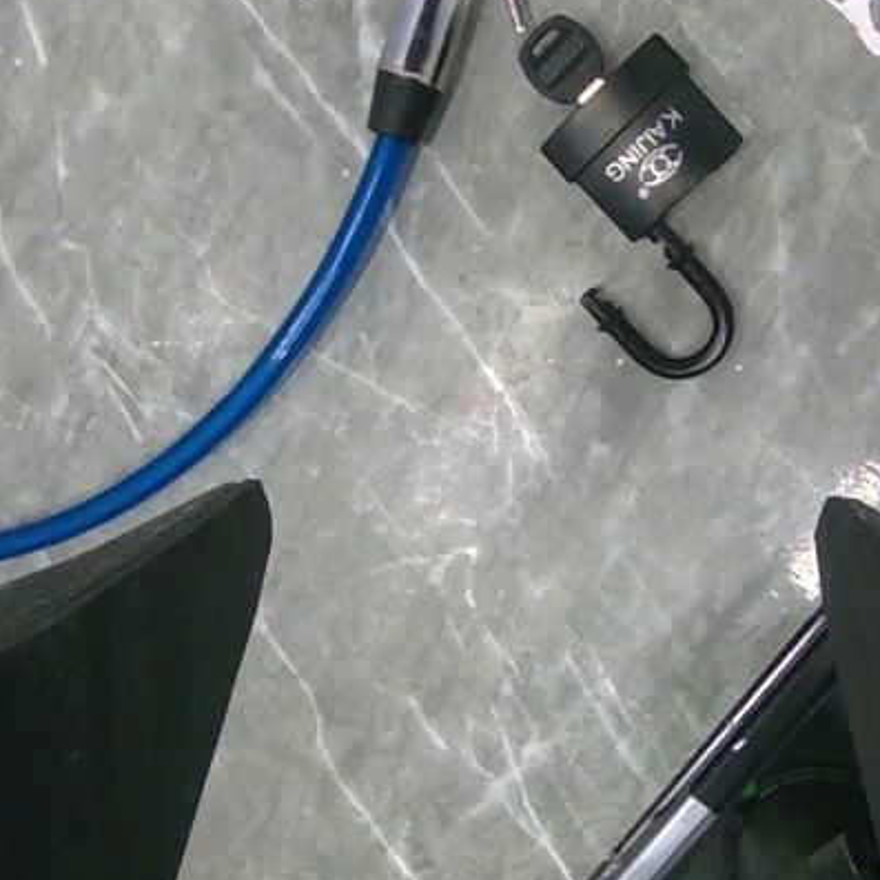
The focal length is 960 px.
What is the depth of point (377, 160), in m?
0.347
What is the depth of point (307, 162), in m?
0.364
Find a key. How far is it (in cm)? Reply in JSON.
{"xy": [559, 52], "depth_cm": 33.4}
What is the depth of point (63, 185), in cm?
37.2
